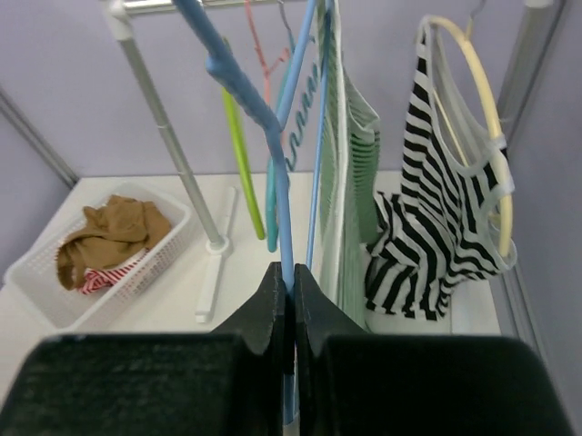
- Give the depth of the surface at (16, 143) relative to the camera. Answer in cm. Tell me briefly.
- The surface at (16, 143) sits about 93.0 cm away.
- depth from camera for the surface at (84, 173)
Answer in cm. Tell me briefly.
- 107.8 cm, roughly.
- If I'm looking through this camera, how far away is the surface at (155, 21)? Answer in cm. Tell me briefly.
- The surface at (155, 21) sits about 69.2 cm away.
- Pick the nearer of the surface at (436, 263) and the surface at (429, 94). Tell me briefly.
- The surface at (429, 94) is closest.
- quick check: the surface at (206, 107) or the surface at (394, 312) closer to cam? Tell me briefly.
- The surface at (394, 312) is the nearer one.
